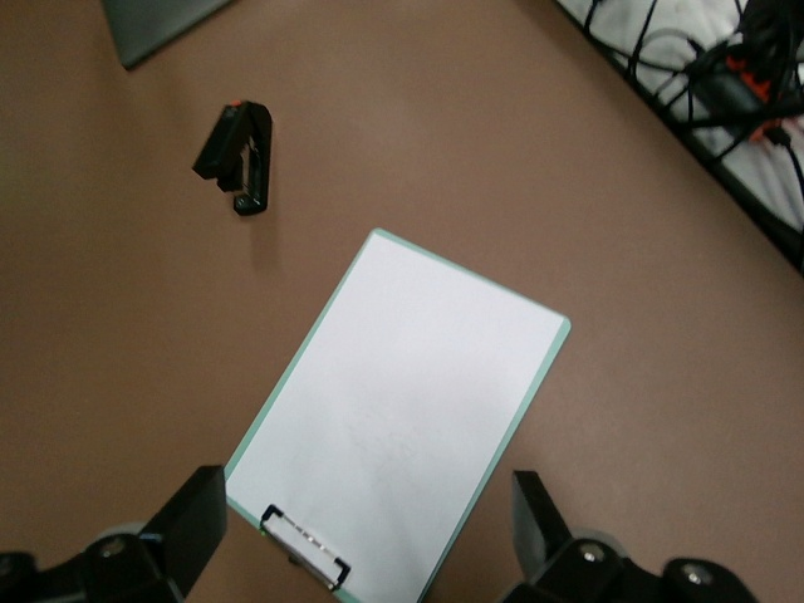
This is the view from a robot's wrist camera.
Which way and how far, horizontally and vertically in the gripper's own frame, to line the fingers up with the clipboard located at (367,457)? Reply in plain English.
In the gripper's own frame, pointing the fingers straight at the clipboard located at (367,457) calls for a shift of 2.1 cm to the left and 11.2 cm down.
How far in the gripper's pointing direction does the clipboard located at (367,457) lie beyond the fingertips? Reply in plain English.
Moving straight along its axis, the tool tip reaches the level of the clipboard located at (367,457) after 26.7 cm.
